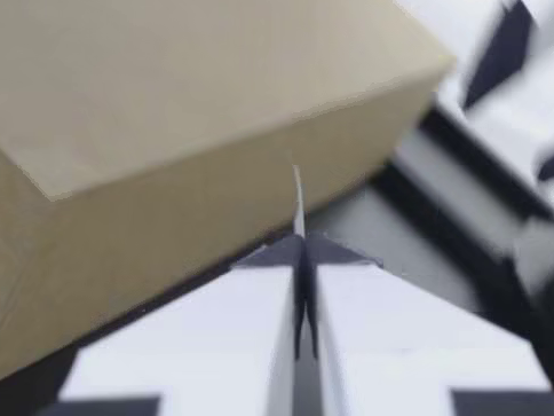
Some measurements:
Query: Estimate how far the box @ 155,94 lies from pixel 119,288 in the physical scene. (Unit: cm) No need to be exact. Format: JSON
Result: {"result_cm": 10}
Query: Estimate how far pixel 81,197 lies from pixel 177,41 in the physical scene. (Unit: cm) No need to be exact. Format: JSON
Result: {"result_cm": 13}
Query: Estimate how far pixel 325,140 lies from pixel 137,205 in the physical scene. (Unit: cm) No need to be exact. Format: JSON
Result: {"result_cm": 16}
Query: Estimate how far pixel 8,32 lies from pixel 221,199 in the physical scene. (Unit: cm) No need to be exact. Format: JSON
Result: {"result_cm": 13}
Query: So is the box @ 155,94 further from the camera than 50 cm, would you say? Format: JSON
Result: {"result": false}
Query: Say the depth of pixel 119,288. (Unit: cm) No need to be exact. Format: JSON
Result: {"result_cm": 34}
